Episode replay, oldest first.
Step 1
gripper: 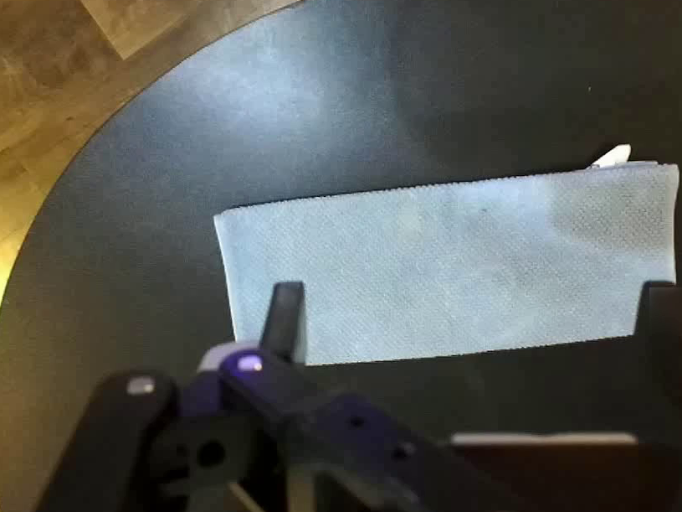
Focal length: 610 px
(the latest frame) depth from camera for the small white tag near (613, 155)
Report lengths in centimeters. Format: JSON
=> {"estimate_cm": 55.1}
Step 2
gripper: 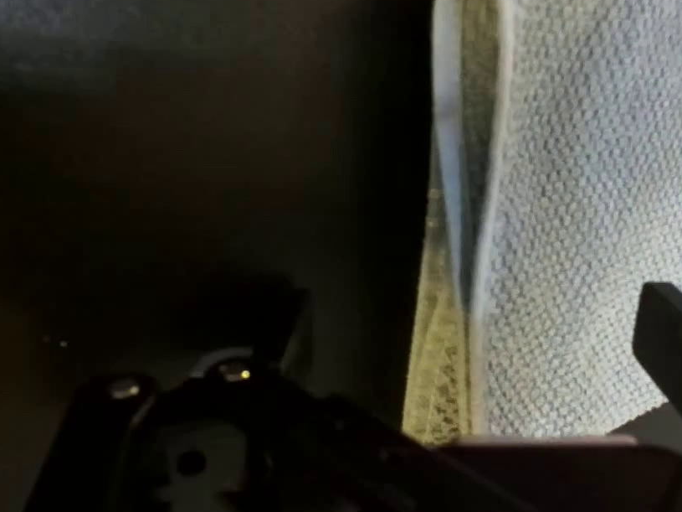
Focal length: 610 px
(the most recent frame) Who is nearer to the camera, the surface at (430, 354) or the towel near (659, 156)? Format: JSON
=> {"estimate": "surface at (430, 354)"}
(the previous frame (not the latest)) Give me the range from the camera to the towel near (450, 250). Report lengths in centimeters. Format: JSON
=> {"estimate_cm": 58.1}
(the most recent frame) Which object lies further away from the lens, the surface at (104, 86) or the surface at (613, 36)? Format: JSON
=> {"estimate": "surface at (613, 36)"}
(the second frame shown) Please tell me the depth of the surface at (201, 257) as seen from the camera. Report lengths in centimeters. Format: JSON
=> {"estimate_cm": 13.5}
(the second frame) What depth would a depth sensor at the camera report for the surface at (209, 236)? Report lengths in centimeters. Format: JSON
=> {"estimate_cm": 13.5}
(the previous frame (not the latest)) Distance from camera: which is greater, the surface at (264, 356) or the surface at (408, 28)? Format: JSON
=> {"estimate": "surface at (408, 28)"}
